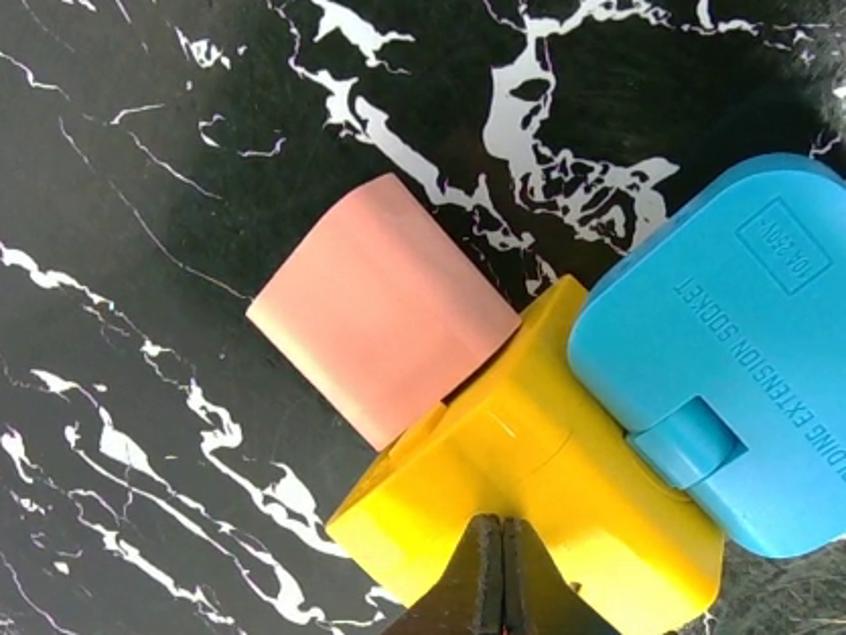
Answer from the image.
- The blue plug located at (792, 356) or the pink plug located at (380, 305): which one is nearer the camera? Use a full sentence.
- Between the pink plug located at (380, 305) and the blue plug located at (792, 356), the nearer to the camera turns out to be the blue plug.
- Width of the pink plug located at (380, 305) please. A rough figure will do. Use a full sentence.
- The span of the pink plug located at (380, 305) from edge to edge is 4 centimeters.
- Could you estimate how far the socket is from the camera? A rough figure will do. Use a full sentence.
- The scene depth at the socket is 14 centimeters.
